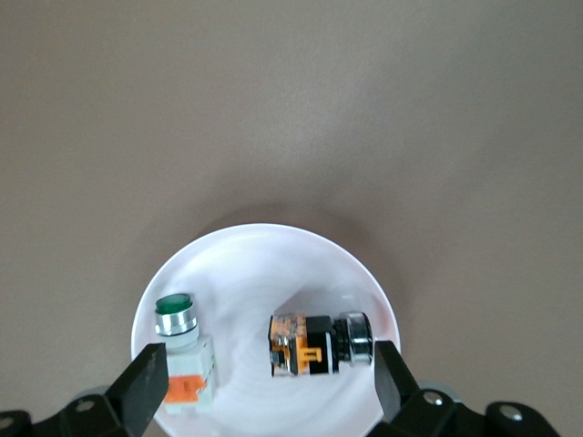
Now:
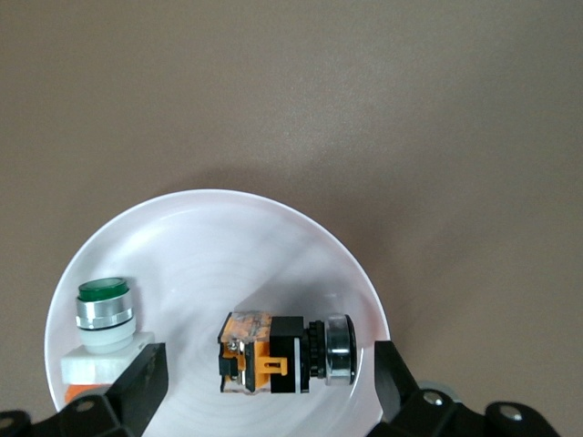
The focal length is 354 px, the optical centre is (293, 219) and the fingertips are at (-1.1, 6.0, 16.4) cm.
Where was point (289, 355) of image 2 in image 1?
[322, 346]
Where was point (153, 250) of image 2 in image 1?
[207, 271]
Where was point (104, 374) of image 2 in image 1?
[181, 368]
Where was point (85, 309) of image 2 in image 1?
[162, 320]
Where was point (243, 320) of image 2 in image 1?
[283, 321]
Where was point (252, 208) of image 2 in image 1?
[282, 234]
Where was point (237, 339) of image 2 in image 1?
[282, 336]
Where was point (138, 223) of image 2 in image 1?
[195, 252]
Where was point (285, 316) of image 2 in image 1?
[315, 316]
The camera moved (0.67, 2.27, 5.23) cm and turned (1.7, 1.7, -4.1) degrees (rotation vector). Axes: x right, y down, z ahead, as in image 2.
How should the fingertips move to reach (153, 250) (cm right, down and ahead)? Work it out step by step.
In image 1: (207, 271)
Lens distortion: small
With the camera's turn undone = (207, 271) rotated by (-1.7, -1.7, 4.1) degrees = (191, 275)
Shift in x = 191 - 153 = 38 px
Pixels from centre = 191 - 293 = -102 px
Depth = (focal length * move right - pixels from centre * move ahead) / shift = (354 * 0.67 - (-102) * 5.23) / 38 = (237.18 - (-533.46)) / 38 = 770.64 / 38 = 20.3 cm
Right of the camera = (x - centre x) * depth / focal length = (153 - 293) * 20.3 / 354 = -8.0 cm
Down from the camera = (y - centre y) * depth / focal length = (250 - 219) * 20.3 / 354 = 1.8 cm
Offset = (right, down, depth) - fingertips = (-8.0, 1.8, 20.3) - (-1.1, 6.0, 16.4) = (-6.9, -4.2, 3.9) cm
Between the fingers? no
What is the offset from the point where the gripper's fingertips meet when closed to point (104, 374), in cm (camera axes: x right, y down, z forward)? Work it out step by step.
In image 1: (181, 368)
Lens distortion: small
With the camera's turn undone = (181, 368) rotated by (-1.7, -1.7, 4.1) degrees = (157, 373)
Shift in x = 157 - 104 = 53 px
Pixels from centre = 157 - 293 = -136 px
Depth = (focal length * move right - pixels from centre * move ahead) / shift = (354 * 0.67 - (-136) * 5.23) / 53 = (237.18 - (-711.28)) / 53 = 948.46 / 53 = 17.9 cm
Right of the camera ≈ -9.7 cm
Down from the camera ≈ 7.9 cm
Offset = (right, down, depth) - fingertips = (-9.7, 7.9, 17.9) - (-1.1, 6.0, 16.4) = (-8.6, 1.9, 1.5) cm
Between the fingers? no
